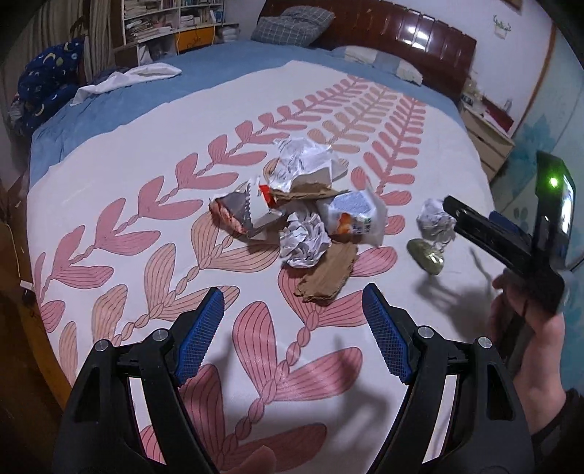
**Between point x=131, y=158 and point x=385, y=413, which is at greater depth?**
point x=131, y=158

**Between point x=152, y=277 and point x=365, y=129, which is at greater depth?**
point x=365, y=129

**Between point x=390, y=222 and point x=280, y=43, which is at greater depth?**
point x=280, y=43

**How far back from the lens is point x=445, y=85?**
1076 mm

